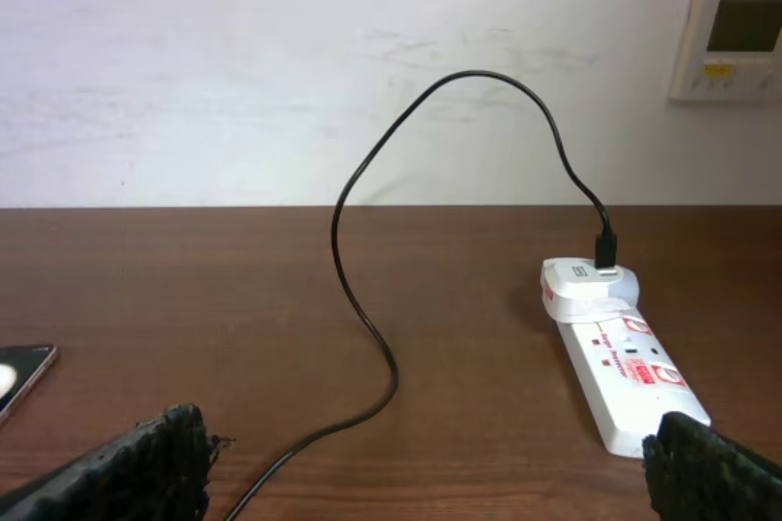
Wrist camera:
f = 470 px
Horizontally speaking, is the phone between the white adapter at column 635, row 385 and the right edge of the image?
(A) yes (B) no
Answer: B
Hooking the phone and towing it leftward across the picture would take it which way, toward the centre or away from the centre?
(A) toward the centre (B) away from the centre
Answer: B
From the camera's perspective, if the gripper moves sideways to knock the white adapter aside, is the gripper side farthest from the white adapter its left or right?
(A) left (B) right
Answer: A
